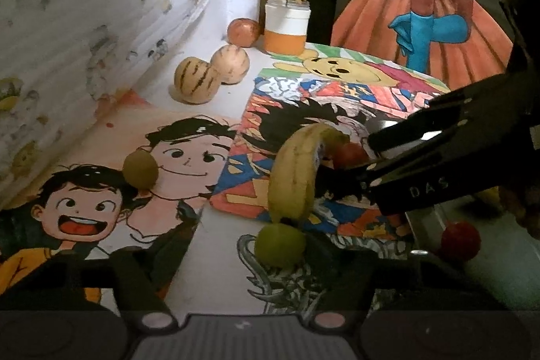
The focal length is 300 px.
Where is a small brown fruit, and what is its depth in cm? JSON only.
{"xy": [230, 60], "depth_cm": 35.8}
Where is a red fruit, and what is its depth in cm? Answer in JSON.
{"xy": [460, 238], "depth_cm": 15.0}
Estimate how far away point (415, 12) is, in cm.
63.5
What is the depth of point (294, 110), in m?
0.329
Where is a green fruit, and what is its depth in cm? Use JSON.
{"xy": [279, 245], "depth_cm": 14.9}
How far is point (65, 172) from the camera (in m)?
0.201
